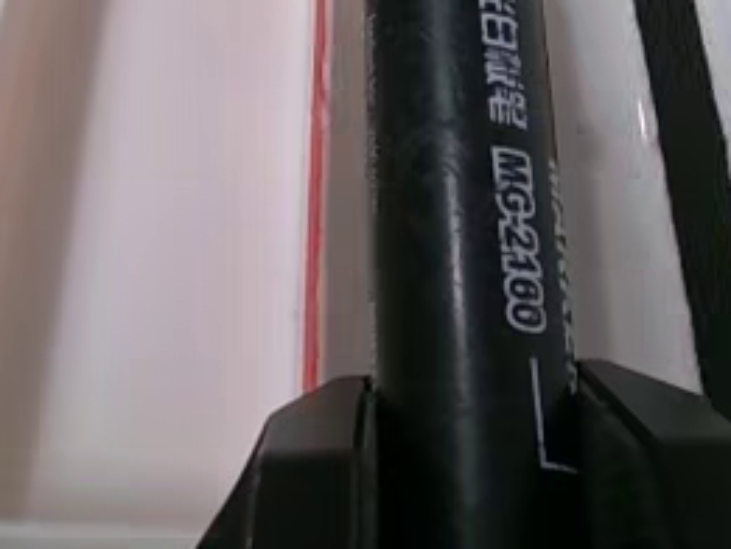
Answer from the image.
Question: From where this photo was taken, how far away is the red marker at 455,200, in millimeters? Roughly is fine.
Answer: 98 millimetres

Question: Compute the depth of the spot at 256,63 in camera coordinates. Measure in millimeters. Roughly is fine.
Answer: 151 millimetres

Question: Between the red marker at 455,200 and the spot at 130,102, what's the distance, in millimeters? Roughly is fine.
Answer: 63 millimetres

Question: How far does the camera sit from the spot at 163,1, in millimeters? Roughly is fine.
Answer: 155 millimetres

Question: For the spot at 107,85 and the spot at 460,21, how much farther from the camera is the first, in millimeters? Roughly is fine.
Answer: 40 millimetres

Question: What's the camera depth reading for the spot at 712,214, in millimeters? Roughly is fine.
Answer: 137 millimetres

